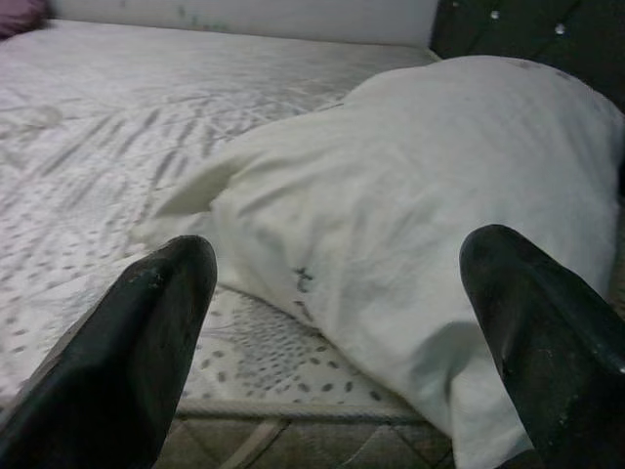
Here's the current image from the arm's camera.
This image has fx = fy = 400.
From the viewpoint of this photo, pixel (483, 111) is 32.4 cm away.
From the viewpoint of this photo, pixel (551, 151) is 29.5 cm away.
From the viewpoint of this photo, pixel (228, 335) is 32.1 cm away.
From the viewpoint of this photo, pixel (215, 69) is 93.1 cm away.
From the viewpoint of this photo, pixel (135, 269) is 7.6 cm away.
From the viewpoint of this photo, pixel (302, 235) is 28.5 cm away.
The z-distance from the camera to pixel (487, 303) is 9.0 cm.
